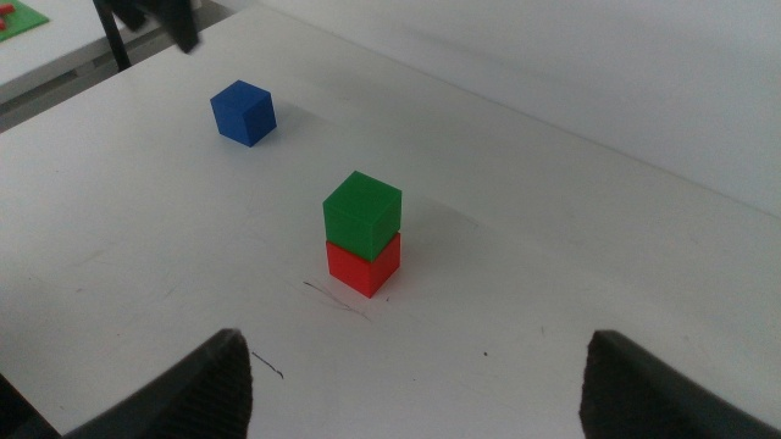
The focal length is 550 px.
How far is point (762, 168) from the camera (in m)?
0.588
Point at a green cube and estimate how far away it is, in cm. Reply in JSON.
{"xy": [361, 209], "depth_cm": 46.4}
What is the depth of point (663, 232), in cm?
59.1
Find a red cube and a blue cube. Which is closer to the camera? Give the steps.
Red cube: at (364, 270), depth ≈ 50.5 cm
Blue cube: at (242, 112), depth ≈ 63.4 cm
Depths: 50.5 < 63.4
Answer: red cube
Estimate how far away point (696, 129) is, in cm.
60.7
